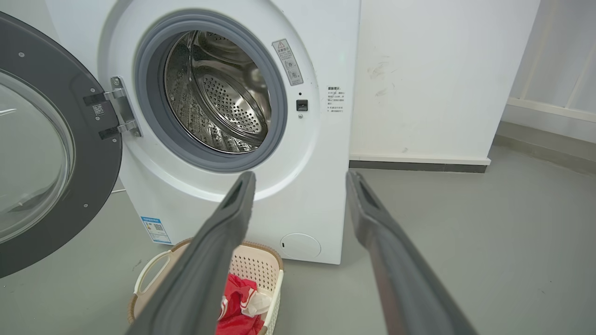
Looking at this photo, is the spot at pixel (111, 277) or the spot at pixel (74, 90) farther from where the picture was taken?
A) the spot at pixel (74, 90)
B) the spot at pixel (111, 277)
B
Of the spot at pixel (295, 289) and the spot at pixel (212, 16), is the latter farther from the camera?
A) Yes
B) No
B
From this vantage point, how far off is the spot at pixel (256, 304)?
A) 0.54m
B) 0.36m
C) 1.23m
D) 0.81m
A
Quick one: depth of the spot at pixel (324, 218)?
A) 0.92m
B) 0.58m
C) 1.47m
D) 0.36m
B
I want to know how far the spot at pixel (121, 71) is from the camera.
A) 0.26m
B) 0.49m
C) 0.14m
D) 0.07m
B
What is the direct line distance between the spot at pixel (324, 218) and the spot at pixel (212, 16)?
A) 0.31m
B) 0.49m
B
